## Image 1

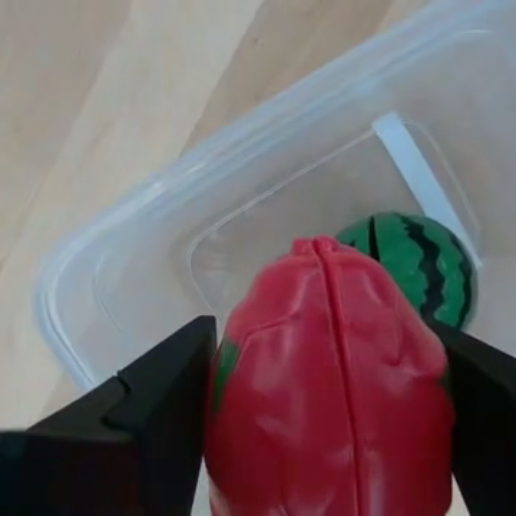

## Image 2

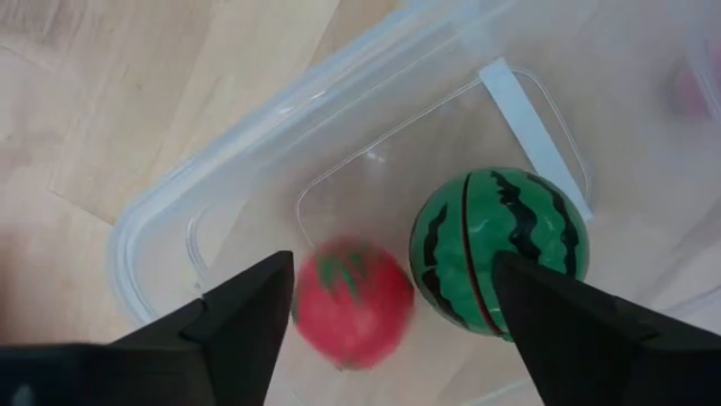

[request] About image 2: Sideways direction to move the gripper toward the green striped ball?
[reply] right
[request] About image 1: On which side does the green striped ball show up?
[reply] right
